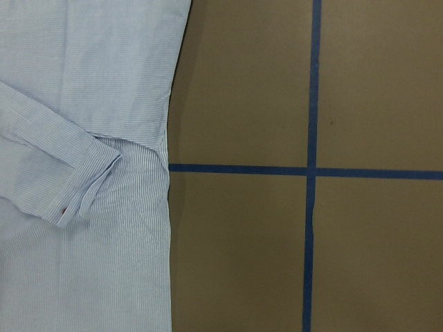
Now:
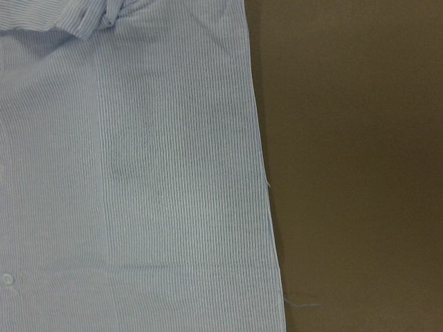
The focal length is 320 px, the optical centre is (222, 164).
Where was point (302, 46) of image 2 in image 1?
[206, 245]
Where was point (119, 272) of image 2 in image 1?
out of view
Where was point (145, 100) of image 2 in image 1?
[93, 264]
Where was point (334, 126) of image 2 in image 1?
[222, 306]
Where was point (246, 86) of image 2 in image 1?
[165, 267]
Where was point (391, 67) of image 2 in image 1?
[263, 272]
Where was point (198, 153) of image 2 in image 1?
[126, 309]
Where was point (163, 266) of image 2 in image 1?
out of view
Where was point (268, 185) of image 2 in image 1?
out of view
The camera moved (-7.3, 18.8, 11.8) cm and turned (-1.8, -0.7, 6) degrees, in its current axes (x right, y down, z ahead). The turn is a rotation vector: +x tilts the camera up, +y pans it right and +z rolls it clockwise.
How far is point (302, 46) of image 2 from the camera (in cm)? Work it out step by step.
In image 1: (206, 245)
Lens distortion: small
Corrected for the turn = (206, 245) rotated by (1.8, 0.7, -6) degrees = (218, 235)
Parallax in y = 235 - 46 = 189 px
Pixels from centre = 235 - 164 = 71 px
Depth = (focal length · move down - pixels from centre · move ahead) / parallax = (320 · 18.8 - 71 · 11.8) / 189 = (6016 - 837.8) / 189 = 5178.2 / 189 = 27.4 cm
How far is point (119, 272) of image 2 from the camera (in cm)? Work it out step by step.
In image 1: out of view, so can't triangulate
Depth ≈ 29.6 cm
